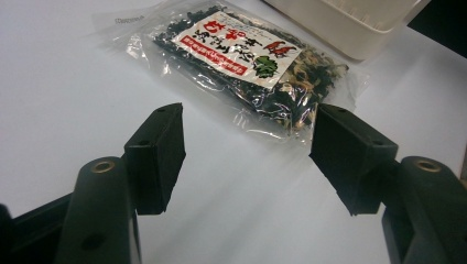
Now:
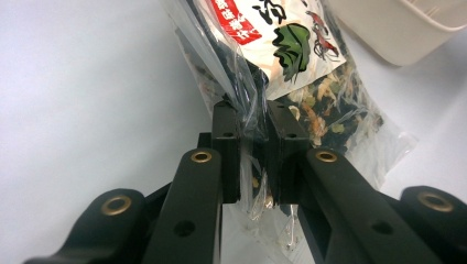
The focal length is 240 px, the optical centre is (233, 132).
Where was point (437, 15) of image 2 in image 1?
[382, 27]
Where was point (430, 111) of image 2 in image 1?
[386, 86]
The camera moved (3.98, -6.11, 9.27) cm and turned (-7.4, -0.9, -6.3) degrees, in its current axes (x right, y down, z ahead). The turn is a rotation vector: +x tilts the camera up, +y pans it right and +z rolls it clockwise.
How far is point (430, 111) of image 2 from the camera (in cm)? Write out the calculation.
Same point in image 1: (386, 86)
Lens distortion: small
Without the rotation = (386, 86) rotated by (7.4, 0.9, 6.3) degrees = (402, 71)
Parallax in y = 71 − 111 = -40 px
Pixels from centre = 71 − 132 = -61 px
Depth = (focal length × move down − pixels from centre × move ahead) / parallax = (240 × (-6.11) − (-61) × 9.27) / (-40) = (-1466.4 − (-565.47)) / (-40) = -900.93 / (-40) = 22.5 cm
